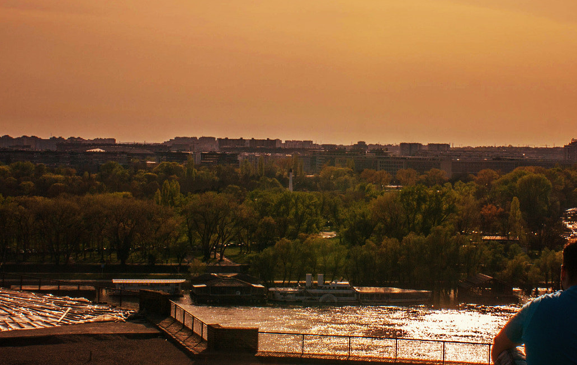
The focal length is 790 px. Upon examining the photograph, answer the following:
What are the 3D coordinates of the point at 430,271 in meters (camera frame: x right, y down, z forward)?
(8.64, 5.39, 47.67)

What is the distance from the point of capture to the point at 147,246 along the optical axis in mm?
53056

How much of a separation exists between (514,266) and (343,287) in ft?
37.3

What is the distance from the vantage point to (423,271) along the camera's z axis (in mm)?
47526

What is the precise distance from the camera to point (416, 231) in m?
55.8

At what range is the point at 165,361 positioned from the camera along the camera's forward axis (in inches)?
575

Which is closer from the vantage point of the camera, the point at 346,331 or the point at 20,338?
the point at 20,338

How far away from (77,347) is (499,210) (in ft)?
204

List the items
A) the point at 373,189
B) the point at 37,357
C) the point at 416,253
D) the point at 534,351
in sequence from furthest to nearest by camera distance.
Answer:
the point at 373,189 > the point at 416,253 > the point at 37,357 > the point at 534,351

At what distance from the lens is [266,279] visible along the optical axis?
157 feet

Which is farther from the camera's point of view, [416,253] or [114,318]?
[416,253]

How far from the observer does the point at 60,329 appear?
17.4m

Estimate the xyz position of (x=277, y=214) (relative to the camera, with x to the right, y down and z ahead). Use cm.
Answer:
(-75, 237, 5967)

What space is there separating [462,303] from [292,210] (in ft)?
64.8

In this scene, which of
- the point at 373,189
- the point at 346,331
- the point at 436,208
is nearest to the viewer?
the point at 346,331

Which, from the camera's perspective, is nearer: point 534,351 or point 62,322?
point 534,351

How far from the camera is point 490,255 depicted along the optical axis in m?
49.4

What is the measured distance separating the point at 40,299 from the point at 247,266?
96.1 ft

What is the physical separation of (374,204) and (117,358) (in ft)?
142

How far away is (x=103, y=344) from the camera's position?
1611cm

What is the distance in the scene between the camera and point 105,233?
2008 inches

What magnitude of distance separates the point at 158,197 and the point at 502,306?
3595 centimetres

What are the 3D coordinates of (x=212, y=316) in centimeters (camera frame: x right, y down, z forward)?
(-346, 616, 3751)
